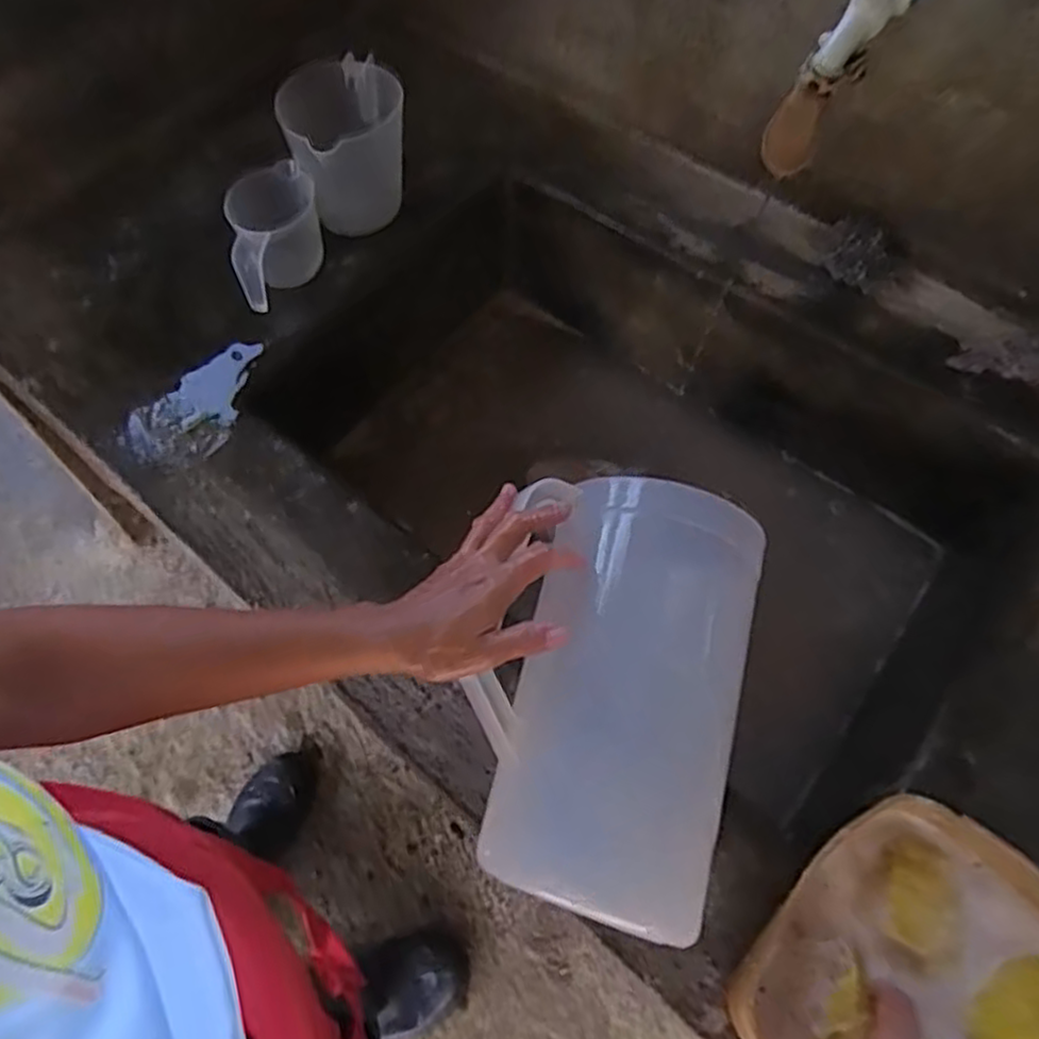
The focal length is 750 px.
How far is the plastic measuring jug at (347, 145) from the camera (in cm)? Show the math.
Opposite edges: (350, 53), (350, 238)
Physical size ≈ 20.0 cm
Size in pixels = 238 − 53 = 185 px
Depth = focal length × physical size ÷ size in pixels = 750 × 20.0 ÷ 185 = 81.1 cm
